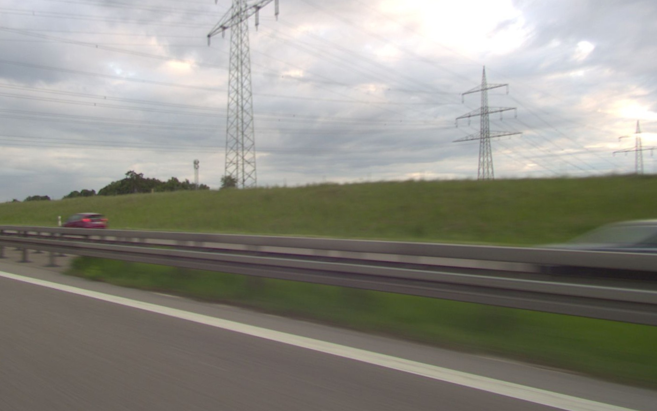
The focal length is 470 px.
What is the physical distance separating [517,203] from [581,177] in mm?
6374

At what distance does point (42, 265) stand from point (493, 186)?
26689mm

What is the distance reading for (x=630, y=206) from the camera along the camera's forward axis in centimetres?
2382

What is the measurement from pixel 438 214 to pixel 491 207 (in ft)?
9.43

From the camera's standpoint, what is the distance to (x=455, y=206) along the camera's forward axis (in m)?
28.3

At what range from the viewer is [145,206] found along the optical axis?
49249mm

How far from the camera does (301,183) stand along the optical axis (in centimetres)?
4531

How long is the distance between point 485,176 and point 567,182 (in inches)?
239

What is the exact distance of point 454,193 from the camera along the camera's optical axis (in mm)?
31298

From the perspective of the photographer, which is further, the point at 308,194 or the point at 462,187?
the point at 308,194

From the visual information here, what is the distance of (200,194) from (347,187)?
18.8m

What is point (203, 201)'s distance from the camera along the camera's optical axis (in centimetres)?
4531

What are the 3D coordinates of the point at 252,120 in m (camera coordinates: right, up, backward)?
(-12.46, 13.55, -75.62)

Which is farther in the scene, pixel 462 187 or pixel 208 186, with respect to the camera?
pixel 208 186

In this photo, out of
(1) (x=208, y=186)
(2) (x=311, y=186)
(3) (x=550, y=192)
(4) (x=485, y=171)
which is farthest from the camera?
(1) (x=208, y=186)

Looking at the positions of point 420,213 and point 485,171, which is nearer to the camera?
point 420,213

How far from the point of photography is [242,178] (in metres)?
78.0

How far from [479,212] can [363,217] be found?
7037 mm

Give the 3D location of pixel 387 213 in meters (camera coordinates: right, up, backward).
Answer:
(3.75, -0.51, -30.57)

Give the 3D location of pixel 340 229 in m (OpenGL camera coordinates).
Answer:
(0.67, -1.41, -28.37)

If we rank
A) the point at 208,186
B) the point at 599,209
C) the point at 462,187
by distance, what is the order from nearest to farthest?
the point at 599,209 → the point at 462,187 → the point at 208,186

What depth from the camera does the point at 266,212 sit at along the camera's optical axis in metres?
36.3

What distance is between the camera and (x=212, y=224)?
1408 inches
